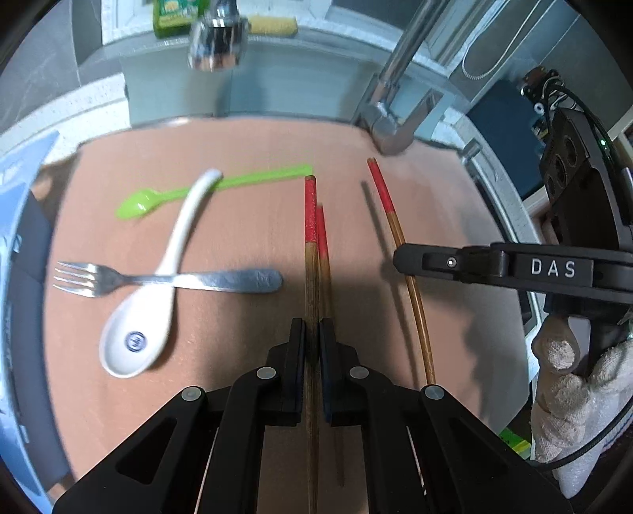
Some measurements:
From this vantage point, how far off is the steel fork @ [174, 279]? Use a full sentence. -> Seen from the camera, the steel fork @ [174, 279] lies at a depth of 5.5 inches.
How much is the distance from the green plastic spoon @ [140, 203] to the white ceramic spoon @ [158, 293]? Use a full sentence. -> Measured point to point, the green plastic spoon @ [140, 203] and the white ceramic spoon @ [158, 293] are 3.0 inches apart.
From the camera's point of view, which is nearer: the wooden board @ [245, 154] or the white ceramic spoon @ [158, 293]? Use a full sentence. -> Measured from the camera, the closer of the wooden board @ [245, 154] and the white ceramic spoon @ [158, 293] is the white ceramic spoon.
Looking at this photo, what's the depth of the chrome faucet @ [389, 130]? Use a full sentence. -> The photo places the chrome faucet @ [389, 130] at a depth of 8.9 inches.
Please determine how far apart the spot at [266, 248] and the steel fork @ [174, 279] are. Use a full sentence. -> As the crow flies, the spot at [266, 248] to the steel fork @ [174, 279] is 2.7 inches.
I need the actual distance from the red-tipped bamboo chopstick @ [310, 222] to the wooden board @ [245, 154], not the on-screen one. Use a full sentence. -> The vector from the red-tipped bamboo chopstick @ [310, 222] to the wooden board @ [245, 154] has a length of 4.5 inches.
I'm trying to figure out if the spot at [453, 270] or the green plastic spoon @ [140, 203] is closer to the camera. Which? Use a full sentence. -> Weighing the spot at [453, 270] against the green plastic spoon @ [140, 203] for camera distance, the nearer is the spot at [453, 270].
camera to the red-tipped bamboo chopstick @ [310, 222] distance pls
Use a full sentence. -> Relative to the camera, the red-tipped bamboo chopstick @ [310, 222] sits at a depth of 5.3 inches.
